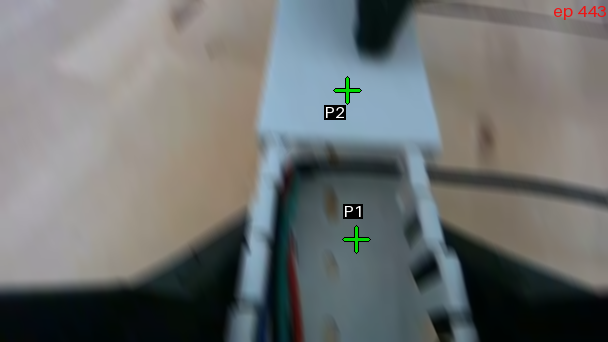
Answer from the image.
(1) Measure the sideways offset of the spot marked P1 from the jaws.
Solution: right 0.8 cm
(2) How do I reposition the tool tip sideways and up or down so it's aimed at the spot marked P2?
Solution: right 0.3 cm, then up 4.7 cm
